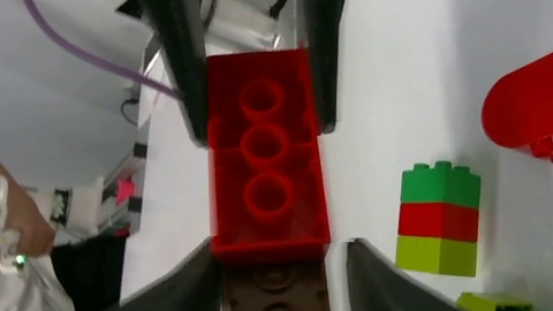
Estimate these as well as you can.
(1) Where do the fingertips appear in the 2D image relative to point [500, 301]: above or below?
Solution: Above.
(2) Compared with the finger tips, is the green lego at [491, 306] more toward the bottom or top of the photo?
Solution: Bottom.
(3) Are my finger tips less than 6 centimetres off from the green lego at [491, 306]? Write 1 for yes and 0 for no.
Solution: 0
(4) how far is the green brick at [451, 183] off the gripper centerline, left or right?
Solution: 8.8 centimetres right.
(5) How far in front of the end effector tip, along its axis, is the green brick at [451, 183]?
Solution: 7.8 centimetres.
